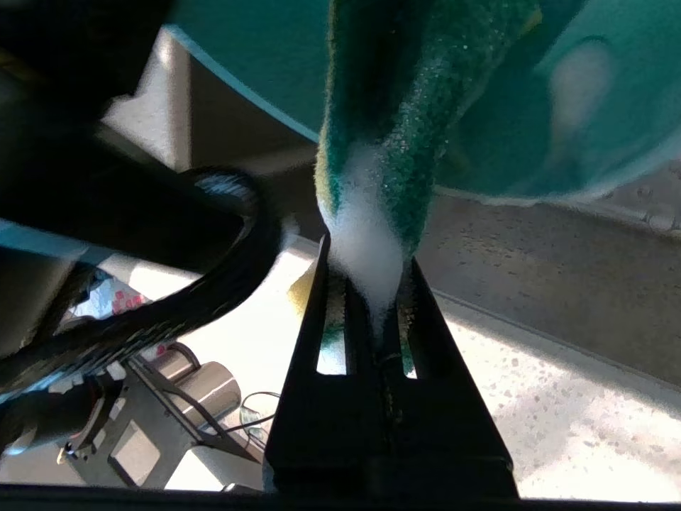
I want to know how far pixel [514, 329] is from the camera. A rough figure will do.
23 cm

So how much further back is pixel [202, 404] than pixel [616, 312], then? A rough figure will do.
22 cm

For this image, is the camera closer to pixel [656, 364] or not, when compared with pixel [154, 415]?
yes

what depth is pixel [628, 446] at
A rough figure will do.
20 cm

Depth reading at pixel [576, 486]? A rough figure will do.
22 cm

